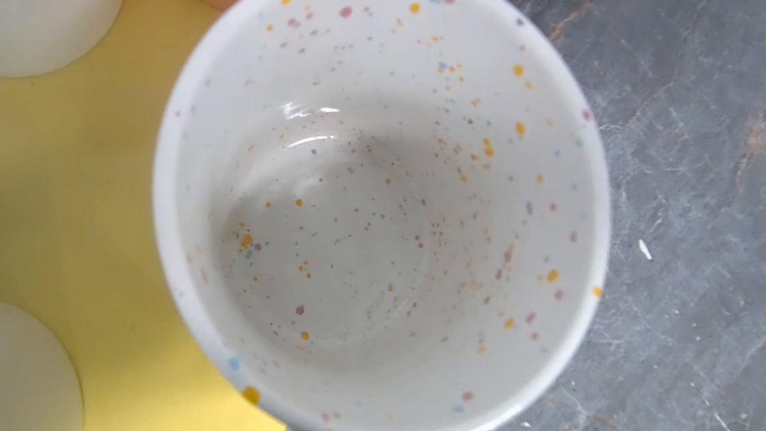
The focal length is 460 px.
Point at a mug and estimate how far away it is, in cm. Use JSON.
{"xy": [385, 68], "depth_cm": 11.9}
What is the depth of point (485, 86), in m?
0.11
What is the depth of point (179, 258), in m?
0.08
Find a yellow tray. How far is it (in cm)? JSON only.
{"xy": [41, 147], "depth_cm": 16.8}
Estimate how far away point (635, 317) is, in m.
0.20
